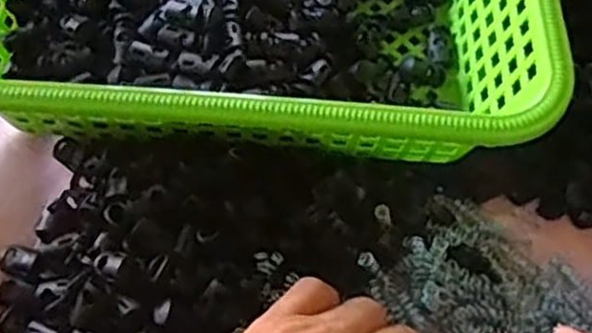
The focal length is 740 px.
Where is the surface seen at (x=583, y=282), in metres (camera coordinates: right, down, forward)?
(0.141, 0.056, 0.379)

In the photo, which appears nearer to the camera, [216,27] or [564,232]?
[216,27]

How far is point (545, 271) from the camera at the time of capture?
0.379 metres

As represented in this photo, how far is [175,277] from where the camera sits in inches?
12.94

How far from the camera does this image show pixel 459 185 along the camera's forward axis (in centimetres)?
40.0

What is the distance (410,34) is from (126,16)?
16.6cm

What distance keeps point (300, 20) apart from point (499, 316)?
0.576 feet

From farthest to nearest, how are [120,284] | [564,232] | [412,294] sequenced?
[564,232], [412,294], [120,284]

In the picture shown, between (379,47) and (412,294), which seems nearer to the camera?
(412,294)

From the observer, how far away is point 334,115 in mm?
316

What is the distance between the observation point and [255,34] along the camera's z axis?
371mm

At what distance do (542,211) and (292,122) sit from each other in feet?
0.527

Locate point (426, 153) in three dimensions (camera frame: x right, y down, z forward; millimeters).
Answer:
(65, -7, 375)

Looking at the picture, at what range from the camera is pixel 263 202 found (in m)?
0.350

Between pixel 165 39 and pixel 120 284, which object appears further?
pixel 165 39

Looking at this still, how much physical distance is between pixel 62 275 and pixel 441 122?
18.5 cm

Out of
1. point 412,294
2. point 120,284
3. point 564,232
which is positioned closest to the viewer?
point 120,284

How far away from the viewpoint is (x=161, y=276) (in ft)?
1.075

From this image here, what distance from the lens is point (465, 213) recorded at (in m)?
0.389

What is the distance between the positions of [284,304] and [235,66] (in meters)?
0.118

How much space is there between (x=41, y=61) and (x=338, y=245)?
0.175 metres

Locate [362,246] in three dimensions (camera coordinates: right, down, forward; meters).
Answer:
(0.031, 0.038, 0.360)

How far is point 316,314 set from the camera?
0.303m
